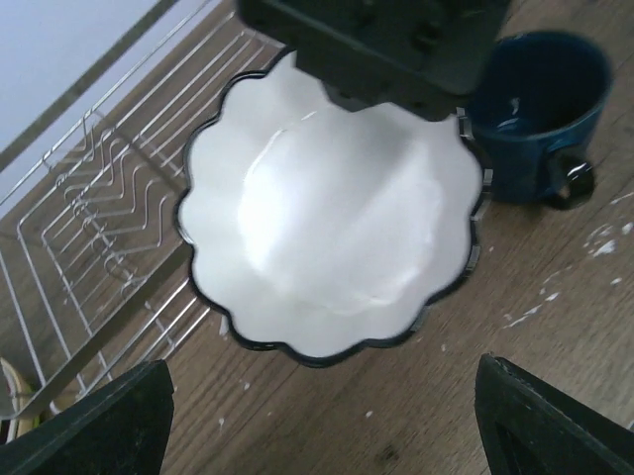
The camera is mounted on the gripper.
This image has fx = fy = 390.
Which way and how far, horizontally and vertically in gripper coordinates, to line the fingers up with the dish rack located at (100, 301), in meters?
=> left: 0.240 m, down: 0.163 m
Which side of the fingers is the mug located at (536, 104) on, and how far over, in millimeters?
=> right: 164 mm
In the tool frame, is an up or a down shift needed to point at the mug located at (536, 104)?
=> up
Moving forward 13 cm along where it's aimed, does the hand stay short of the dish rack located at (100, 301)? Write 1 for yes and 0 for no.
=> 1
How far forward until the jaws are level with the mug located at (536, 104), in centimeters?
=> roughly 24.0 cm
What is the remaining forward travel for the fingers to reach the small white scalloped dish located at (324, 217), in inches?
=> roughly 4.7 in
